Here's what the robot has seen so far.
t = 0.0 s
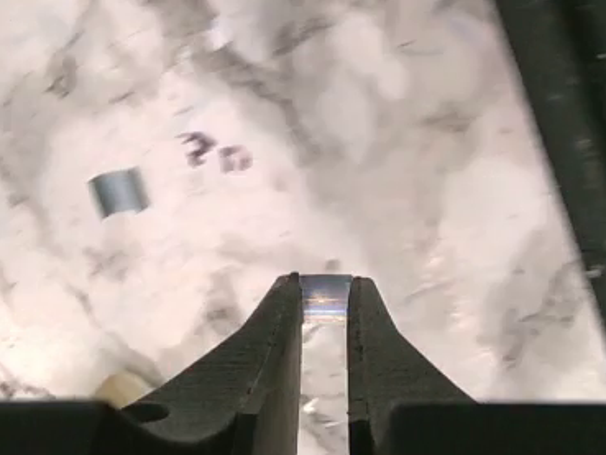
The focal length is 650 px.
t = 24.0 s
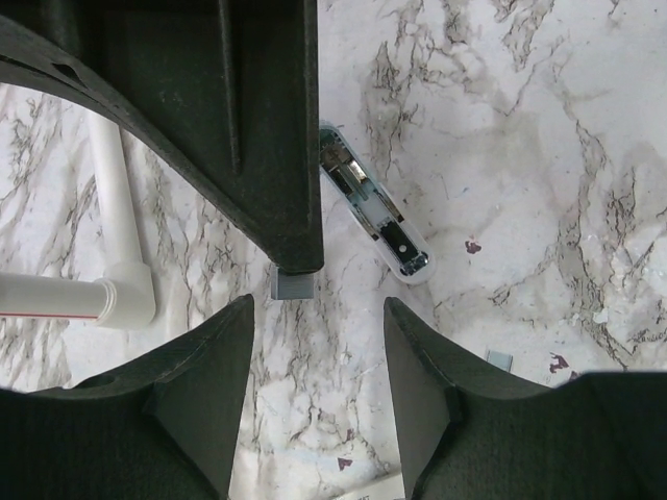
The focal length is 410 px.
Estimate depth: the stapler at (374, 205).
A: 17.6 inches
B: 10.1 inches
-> B
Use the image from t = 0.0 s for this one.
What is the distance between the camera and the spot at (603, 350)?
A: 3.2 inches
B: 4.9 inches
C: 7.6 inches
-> C
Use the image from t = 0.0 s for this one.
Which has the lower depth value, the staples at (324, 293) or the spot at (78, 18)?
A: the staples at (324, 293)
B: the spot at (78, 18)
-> A
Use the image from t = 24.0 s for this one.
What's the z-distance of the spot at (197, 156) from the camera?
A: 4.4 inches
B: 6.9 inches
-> A
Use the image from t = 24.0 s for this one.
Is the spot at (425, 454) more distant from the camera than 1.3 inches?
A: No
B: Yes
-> B
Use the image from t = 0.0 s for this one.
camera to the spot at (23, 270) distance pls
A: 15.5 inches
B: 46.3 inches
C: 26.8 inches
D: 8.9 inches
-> D
